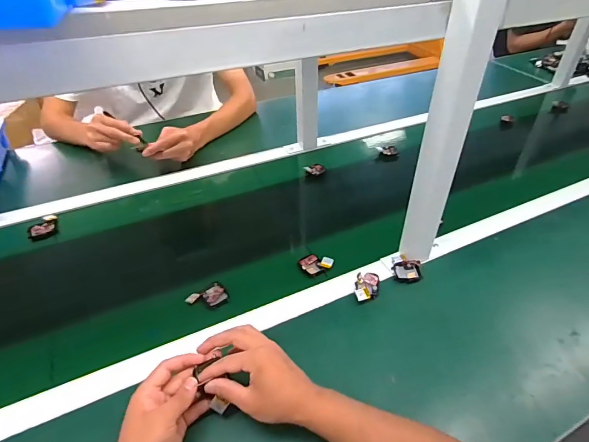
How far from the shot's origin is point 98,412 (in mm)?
496

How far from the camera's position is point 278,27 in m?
0.346

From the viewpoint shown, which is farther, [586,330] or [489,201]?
[489,201]

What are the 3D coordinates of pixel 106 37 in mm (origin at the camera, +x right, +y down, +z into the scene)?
(-146, -144, 301)

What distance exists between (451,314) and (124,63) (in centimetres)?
51.9

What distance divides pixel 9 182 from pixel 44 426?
2.033 feet

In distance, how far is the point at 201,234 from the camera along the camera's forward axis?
126.6 cm

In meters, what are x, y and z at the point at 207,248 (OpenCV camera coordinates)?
(-0.292, 0.094, 1.279)

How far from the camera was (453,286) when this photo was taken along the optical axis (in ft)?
1.937

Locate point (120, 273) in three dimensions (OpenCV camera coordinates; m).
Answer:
(-0.596, 0.181, 1.320)

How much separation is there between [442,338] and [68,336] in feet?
1.770

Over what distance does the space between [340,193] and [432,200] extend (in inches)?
17.37

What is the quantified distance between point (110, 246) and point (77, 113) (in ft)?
1.527

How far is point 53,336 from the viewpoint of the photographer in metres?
0.553

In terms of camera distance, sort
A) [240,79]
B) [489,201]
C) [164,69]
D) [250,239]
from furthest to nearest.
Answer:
[489,201]
[250,239]
[240,79]
[164,69]

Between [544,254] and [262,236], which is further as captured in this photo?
[262,236]

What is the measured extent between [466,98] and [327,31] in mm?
194

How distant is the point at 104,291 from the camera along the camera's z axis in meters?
1.294

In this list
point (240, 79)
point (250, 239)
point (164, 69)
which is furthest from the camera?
point (250, 239)

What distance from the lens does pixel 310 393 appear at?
1.333 ft

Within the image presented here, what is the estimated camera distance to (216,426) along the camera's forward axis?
453mm

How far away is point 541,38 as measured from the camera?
4.567 ft

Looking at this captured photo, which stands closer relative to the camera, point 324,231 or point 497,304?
point 497,304
